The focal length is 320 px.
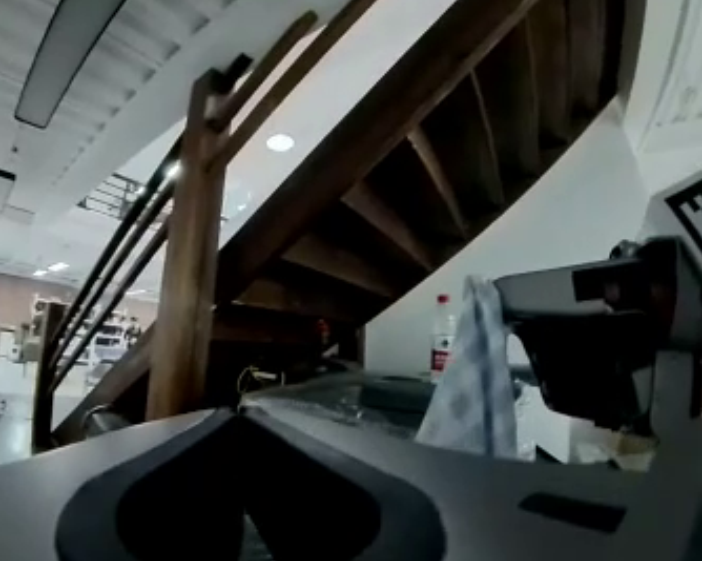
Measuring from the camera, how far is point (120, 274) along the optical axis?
1.394 m

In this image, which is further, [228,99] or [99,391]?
[99,391]

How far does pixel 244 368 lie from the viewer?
1.474 metres

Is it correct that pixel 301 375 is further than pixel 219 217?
Yes

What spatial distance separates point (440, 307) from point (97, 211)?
4.520 m

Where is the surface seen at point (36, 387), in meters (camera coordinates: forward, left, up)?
(1.686, 2.436, -0.980)

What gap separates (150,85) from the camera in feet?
4.433

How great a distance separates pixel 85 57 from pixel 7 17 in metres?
0.647

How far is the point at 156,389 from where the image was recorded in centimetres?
89.9

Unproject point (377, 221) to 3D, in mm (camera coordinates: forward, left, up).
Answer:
(1242, -104, 222)

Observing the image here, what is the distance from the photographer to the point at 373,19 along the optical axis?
95.1 centimetres

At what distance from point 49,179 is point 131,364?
2472 mm

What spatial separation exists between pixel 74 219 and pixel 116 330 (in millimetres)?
1902

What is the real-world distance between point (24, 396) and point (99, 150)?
3408 mm

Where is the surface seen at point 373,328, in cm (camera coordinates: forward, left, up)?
(213.3, -14.6, -31.1)

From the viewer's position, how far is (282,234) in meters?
0.986

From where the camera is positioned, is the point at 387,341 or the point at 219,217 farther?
the point at 387,341

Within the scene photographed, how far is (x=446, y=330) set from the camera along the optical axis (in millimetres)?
852

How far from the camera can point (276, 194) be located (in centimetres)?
102.7

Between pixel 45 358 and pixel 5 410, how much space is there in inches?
53.05

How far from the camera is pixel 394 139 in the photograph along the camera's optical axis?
2.907 feet
